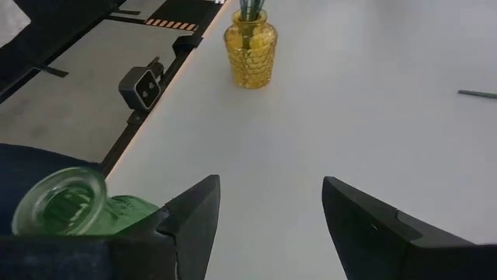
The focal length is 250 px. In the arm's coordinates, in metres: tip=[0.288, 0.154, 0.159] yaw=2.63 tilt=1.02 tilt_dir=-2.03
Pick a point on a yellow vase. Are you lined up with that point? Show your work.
Yellow vase: at (250, 46)
Spot straight below the gripper: (275, 266)
Offset right in the picture ≈ -0.020 m
Offset up in the picture ≈ 0.252 m
Picture right, in the arm's axes = (cos(yaw), sin(yaw)) = (cos(2.63), sin(2.63)) = (-0.872, 0.490)
Picture up, in the arm's axes = (-sin(yaw), cos(yaw)) = (-0.490, -0.872)
Move = offset right × picture right + offset up × picture up = -0.020 × (-0.872, 0.490) + 0.252 × (-0.490, -0.872) = (-0.106, -0.230) m
Target = tip + move = (0.288, 0.154) + (-0.106, -0.230) = (0.182, -0.076) m
Distance to move = √((-0.106)² + (-0.230)²) = 0.253 m
Lined up (within 0.02 m)? 0.253 ≥ 0.02, so no
